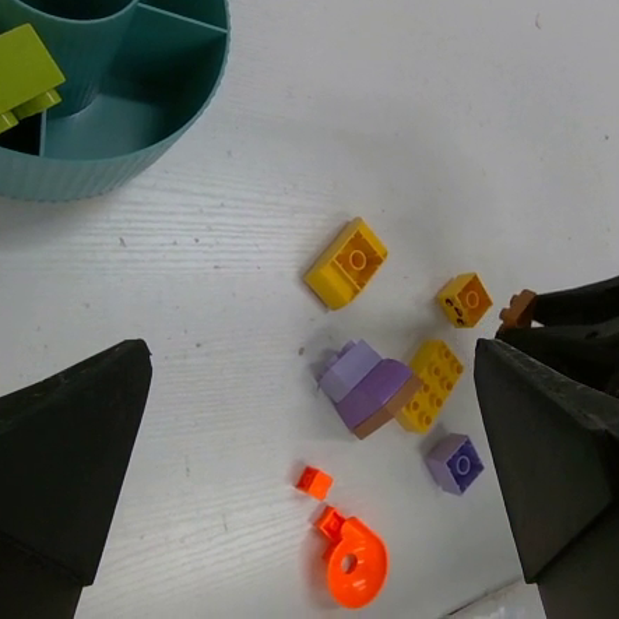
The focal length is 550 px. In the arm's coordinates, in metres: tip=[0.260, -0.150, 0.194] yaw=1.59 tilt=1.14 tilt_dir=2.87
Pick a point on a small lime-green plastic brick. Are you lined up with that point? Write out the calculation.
Small lime-green plastic brick: at (0, 81)
Spot straight below the gripper: (139, 367)
Error right in the picture ≈ -0.078 m
Error up in the picture ≈ 0.084 m
Picture right, in the arm's axes = (cos(yaw), sin(yaw)) = (cos(1.59), sin(1.59)) = (-0.019, 1.000)
Picture up, in the arm's axes = (-sin(yaw), cos(yaw)) = (-1.000, -0.019)
Move = error right × picture right + error up × picture up = -0.078 × (-0.019, 1.000) + 0.084 × (-1.000, -0.019) = (-0.083, -0.080) m
Target = tip + move = (0.260, -0.150) + (-0.083, -0.080) = (0.177, -0.230) m
Length of the move = √((-0.083)² + (-0.080)²) = 0.115 m
Lined up (within 0.02 m)? 0.115 ≥ 0.02, so no
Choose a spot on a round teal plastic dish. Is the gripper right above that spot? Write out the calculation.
Round teal plastic dish: at (159, 81)
Spot straight below the gripper: (139, 367)
Error right in the picture ≈ -0.009 m, ignoring height (the point only appears right of the landing spot because of the viewpoint)
Error up in the picture ≈ 0.147 m
Picture right, in the arm's axes = (cos(yaw), sin(yaw)) = (cos(1.59), sin(1.59)) = (-0.019, 1.000)
Picture up, in the arm's axes = (-sin(yaw), cos(yaw)) = (-1.000, -0.019)
Move = error right × picture right + error up × picture up = -0.009 × (-0.019, 1.000) + 0.147 × (-1.000, -0.019) = (-0.147, -0.012) m
Target = tip + move = (0.260, -0.150) + (-0.147, -0.012) = (0.113, -0.162) m
Length of the move = √((-0.147)² + (-0.012)²) = 0.147 m
Lined up (within 0.02 m)? 0.147 ≥ 0.02, so no
